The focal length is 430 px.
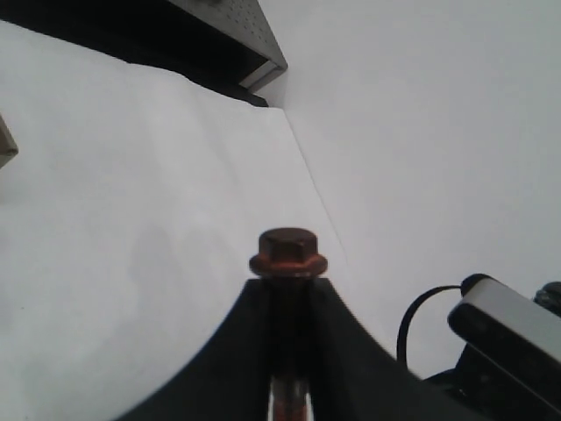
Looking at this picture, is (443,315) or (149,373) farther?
(443,315)

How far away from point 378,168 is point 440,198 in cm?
10.9

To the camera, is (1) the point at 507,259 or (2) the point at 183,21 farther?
(1) the point at 507,259

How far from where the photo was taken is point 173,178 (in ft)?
1.439

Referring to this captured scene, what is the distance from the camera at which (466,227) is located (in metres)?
0.657

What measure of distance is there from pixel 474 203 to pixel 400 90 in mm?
209

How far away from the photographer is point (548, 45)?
0.596 meters

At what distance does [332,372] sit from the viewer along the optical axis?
7.3cm

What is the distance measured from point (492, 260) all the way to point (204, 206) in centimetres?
44.0

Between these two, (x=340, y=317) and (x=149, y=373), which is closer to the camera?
(x=340, y=317)

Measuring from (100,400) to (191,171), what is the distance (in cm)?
24.9

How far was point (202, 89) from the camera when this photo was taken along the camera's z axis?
1.896 ft

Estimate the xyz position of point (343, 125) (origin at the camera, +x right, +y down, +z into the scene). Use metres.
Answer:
(0.107, -0.114, 0.748)

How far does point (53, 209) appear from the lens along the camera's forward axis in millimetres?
307

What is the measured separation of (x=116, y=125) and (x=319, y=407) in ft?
1.196

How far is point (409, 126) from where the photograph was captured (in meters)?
0.692

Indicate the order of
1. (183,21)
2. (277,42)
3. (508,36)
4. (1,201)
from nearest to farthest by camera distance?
1. (1,201)
2. (183,21)
3. (508,36)
4. (277,42)

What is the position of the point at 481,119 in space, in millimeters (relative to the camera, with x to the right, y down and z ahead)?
(295, -106, 641)

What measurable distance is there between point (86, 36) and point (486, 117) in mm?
537

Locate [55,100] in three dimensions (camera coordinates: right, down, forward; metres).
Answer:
(-0.182, -0.074, 0.354)

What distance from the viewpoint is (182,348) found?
0.347m

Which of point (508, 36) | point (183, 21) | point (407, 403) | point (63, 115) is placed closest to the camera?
point (407, 403)

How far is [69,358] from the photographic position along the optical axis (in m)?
0.269
